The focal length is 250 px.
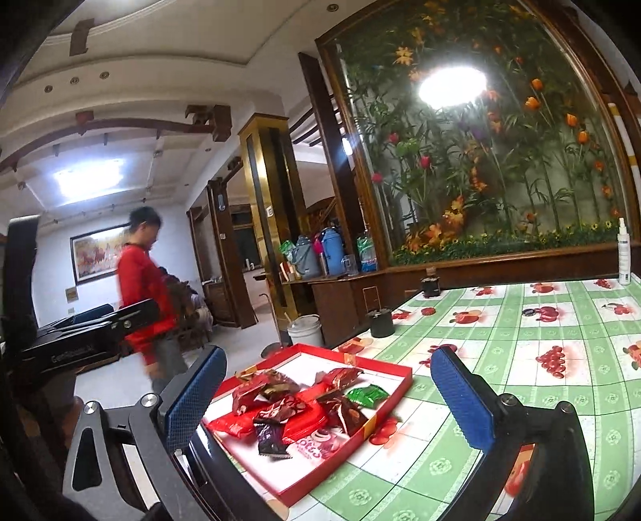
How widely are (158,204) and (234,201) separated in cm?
186.9

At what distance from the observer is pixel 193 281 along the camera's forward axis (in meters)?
4.791

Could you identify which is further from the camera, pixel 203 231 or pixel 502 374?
pixel 203 231

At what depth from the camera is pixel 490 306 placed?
52.4cm

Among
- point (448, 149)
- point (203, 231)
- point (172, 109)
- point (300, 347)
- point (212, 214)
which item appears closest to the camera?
point (300, 347)

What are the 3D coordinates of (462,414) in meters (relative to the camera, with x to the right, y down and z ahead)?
(0.052, 0.053, 0.073)

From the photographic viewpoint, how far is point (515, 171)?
0.979 m

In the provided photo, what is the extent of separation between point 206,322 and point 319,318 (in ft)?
6.448

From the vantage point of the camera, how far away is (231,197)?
4.323 meters

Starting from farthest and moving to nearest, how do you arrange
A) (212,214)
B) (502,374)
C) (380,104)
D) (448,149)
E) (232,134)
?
(212,214) > (232,134) > (380,104) > (448,149) > (502,374)

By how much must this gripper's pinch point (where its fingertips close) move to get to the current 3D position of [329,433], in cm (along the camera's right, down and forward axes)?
(0.1, 14.1, 10.9)

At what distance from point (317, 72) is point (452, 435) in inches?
101.32

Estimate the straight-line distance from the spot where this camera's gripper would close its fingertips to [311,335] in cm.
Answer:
202.2

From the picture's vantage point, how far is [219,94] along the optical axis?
186.9 centimetres

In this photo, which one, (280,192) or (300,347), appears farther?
(280,192)

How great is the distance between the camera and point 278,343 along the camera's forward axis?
2.566 m

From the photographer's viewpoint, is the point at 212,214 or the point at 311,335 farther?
the point at 212,214

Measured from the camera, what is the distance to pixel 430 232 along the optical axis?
1422mm

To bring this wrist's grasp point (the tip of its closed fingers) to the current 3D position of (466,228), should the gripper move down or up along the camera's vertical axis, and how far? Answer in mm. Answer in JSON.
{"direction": "up", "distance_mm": 322}

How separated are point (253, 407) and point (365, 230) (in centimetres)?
172.2

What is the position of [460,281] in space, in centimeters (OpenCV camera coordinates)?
(78.2, 3.1, 129.6)

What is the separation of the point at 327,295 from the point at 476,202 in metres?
1.246

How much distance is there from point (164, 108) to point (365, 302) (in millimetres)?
2688

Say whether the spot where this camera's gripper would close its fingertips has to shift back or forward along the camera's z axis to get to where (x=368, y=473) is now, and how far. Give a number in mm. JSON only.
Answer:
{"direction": "forward", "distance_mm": 61}

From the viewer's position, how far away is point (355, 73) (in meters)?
1.436

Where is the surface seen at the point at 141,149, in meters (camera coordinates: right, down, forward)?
(-2.573, -1.756, 2.341)

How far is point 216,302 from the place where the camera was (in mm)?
4227
